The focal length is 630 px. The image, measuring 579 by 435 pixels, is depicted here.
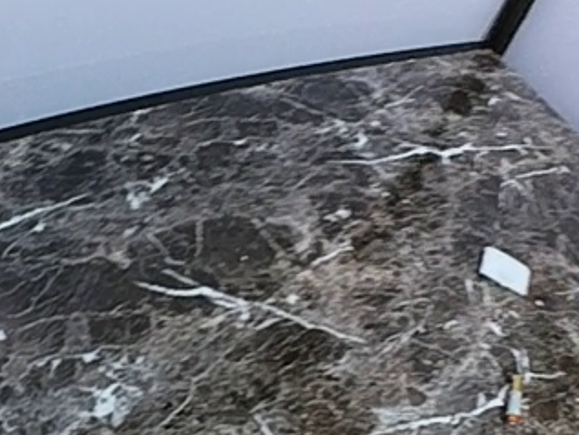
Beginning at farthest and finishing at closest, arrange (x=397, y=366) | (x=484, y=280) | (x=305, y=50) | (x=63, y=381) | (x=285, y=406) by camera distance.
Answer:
(x=305, y=50)
(x=484, y=280)
(x=397, y=366)
(x=285, y=406)
(x=63, y=381)

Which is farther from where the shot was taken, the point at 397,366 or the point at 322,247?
the point at 322,247

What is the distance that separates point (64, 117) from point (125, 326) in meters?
0.232

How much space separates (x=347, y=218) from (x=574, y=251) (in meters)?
0.268

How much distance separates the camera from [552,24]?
33.91 inches

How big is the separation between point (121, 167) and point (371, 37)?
0.392m

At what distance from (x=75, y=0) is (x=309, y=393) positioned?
347 millimetres

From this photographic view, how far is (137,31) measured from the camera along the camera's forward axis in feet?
1.724

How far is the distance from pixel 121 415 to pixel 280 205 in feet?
0.744

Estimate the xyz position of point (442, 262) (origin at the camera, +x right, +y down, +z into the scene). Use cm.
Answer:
(13.5, 3.8, 54.1)

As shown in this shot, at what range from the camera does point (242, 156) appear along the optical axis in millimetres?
546

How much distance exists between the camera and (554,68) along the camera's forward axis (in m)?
0.881

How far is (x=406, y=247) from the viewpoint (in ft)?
1.764

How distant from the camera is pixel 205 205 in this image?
0.495 m

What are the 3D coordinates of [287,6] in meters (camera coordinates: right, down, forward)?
(0.002, -0.214, 0.616)

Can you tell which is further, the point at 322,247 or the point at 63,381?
the point at 322,247

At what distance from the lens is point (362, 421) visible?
413mm

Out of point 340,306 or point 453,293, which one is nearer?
point 340,306

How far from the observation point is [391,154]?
0.616m

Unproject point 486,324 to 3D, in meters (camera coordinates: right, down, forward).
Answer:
(0.169, 0.087, 0.510)

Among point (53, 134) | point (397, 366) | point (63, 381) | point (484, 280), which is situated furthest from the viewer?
point (484, 280)

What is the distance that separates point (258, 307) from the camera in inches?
17.61

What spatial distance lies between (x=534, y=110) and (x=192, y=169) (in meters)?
0.502
